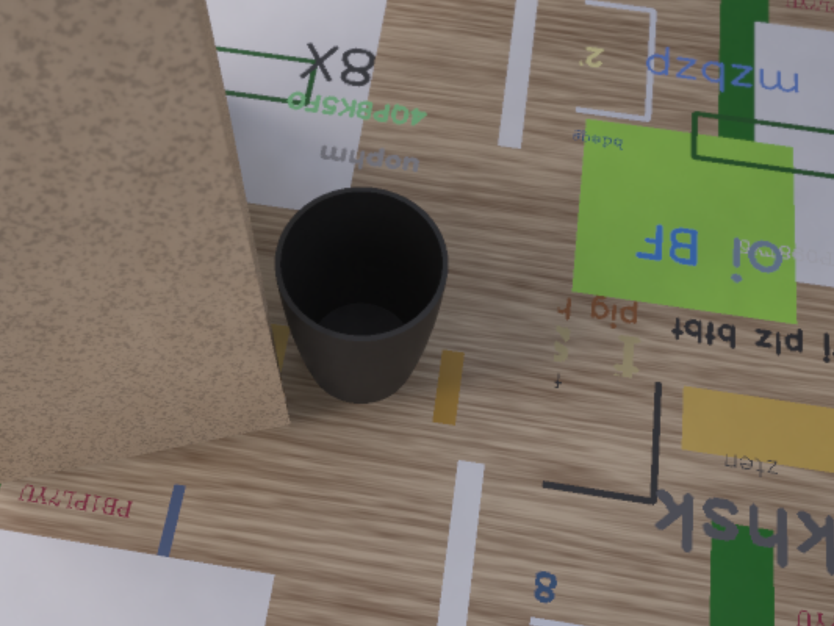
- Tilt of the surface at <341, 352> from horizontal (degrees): 89
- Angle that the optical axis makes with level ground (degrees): 65
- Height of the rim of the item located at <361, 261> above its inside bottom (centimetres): 6.1
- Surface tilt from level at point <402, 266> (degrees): 85
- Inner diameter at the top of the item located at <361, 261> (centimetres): 4.3
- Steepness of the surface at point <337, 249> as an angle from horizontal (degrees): 86
